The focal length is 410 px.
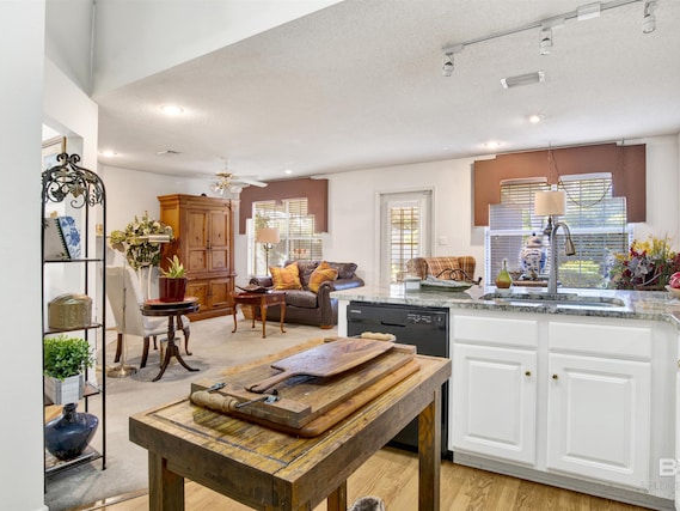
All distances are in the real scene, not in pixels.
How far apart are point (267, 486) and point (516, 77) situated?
3.14 meters

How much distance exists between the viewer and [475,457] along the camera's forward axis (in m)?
2.22

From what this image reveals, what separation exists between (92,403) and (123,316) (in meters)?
0.92

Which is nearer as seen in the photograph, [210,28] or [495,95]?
[210,28]

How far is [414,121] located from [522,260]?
214 centimetres

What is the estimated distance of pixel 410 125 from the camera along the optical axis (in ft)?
13.6

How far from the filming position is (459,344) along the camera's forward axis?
2.20 meters

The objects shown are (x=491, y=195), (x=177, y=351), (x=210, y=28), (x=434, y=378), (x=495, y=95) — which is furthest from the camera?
(x=491, y=195)

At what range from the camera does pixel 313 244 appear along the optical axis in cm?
737

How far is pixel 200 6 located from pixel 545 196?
345cm

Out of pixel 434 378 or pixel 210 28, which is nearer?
pixel 434 378

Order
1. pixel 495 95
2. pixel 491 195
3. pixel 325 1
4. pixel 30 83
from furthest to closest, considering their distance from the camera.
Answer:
1. pixel 491 195
2. pixel 495 95
3. pixel 325 1
4. pixel 30 83

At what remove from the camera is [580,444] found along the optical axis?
192cm

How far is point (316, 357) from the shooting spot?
1.10 metres

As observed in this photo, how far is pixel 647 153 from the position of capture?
454 cm

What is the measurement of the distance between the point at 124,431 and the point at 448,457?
2079 mm

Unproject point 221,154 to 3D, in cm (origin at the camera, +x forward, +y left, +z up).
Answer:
(560, 158, 135)

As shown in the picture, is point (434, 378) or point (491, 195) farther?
point (491, 195)

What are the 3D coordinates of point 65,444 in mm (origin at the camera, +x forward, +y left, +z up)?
(2204, 1431, -986)

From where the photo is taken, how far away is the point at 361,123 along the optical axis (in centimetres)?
413

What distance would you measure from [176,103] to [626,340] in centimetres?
360

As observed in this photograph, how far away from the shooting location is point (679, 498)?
162cm

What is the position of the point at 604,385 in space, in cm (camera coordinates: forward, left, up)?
(186, -123, -61)
